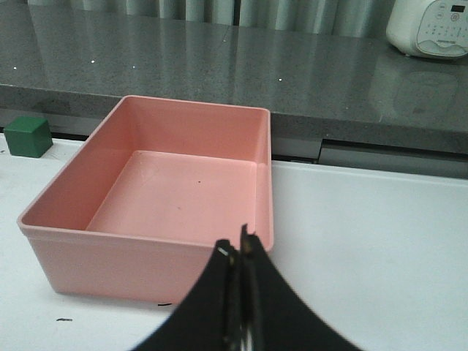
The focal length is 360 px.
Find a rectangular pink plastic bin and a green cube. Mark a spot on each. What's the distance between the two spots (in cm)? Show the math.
Rectangular pink plastic bin: at (168, 178), depth ~ 56.9 cm
Green cube: at (28, 137), depth ~ 57.8 cm
Gap across the image ~ 23.4 cm
Depth gap = 57.8 - 56.9 = 0.9 cm
Total distance = sqrt(gap across the image**2 + depth gap**2) = sqrt(23.4**2 + 0.9**2) = 23.4 cm
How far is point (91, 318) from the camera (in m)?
0.369
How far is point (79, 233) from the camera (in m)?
0.328
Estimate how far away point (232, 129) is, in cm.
59.9
